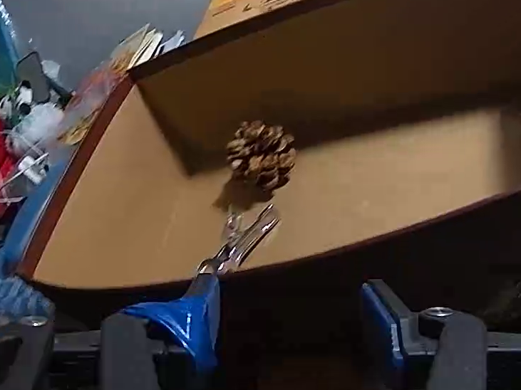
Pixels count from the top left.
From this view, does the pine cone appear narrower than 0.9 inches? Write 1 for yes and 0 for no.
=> 0
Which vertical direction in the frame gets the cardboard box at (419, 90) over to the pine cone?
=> down
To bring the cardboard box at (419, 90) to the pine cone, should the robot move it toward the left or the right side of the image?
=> left
